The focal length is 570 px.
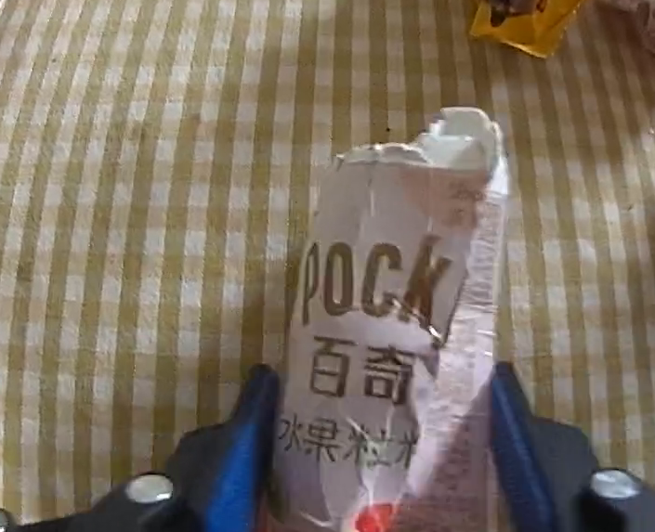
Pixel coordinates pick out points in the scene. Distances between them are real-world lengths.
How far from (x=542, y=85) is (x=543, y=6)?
0.025 metres

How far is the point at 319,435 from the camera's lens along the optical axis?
0.092 metres

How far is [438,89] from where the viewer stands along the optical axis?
0.504ft

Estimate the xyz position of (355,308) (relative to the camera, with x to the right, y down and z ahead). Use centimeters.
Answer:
(0.5, 0.7, 9.5)

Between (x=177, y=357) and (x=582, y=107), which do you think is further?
(x=582, y=107)

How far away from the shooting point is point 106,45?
15.1cm

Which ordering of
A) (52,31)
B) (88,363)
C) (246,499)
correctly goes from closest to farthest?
(246,499), (88,363), (52,31)

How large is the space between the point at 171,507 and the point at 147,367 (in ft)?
0.187

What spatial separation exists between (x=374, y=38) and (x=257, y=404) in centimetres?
11.0

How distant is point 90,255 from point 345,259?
72 mm

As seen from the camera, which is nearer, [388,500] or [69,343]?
[388,500]

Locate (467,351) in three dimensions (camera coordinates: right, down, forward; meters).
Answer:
(0.025, 0.015, 0.099)

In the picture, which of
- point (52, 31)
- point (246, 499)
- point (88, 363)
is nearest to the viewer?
point (246, 499)

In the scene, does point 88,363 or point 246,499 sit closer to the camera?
point 246,499

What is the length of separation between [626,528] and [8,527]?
0.285 ft

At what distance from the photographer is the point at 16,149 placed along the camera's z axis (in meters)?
0.141

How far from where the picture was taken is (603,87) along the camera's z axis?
0.159m

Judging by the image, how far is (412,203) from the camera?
3.79 inches

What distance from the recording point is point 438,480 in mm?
97

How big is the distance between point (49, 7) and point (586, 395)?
0.195 metres

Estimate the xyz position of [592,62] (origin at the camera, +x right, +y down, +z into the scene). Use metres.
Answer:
(0.084, -0.065, 0.162)

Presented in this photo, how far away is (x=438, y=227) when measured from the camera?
95 mm

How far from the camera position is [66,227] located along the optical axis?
0.136m
